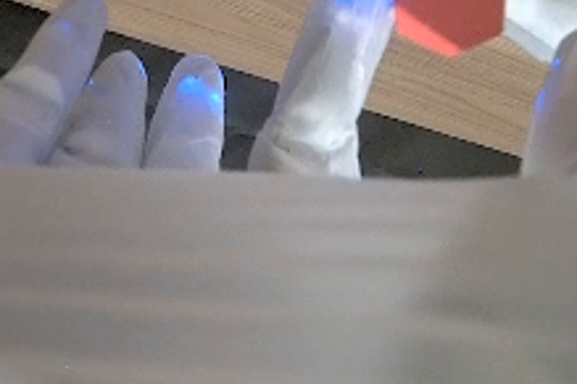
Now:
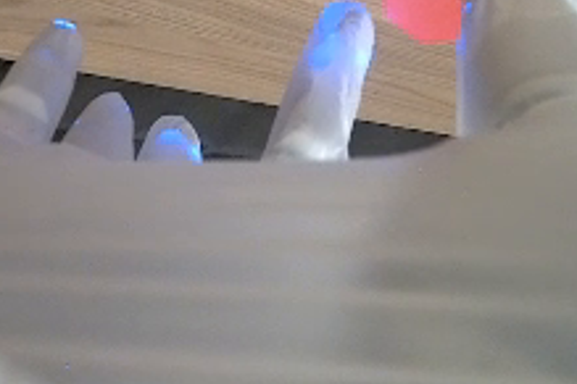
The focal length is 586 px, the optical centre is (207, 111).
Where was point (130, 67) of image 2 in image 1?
[162, 33]
